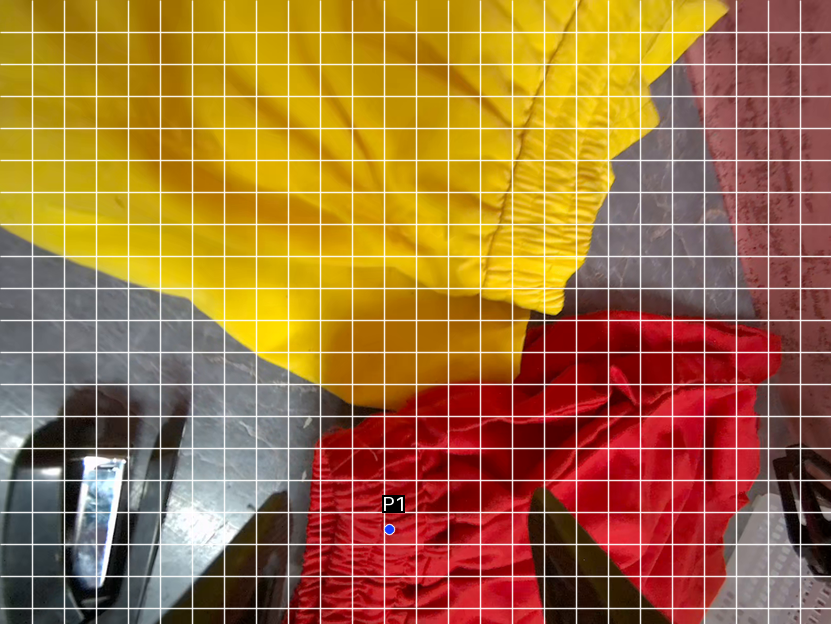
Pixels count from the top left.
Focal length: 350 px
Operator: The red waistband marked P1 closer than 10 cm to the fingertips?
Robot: yes
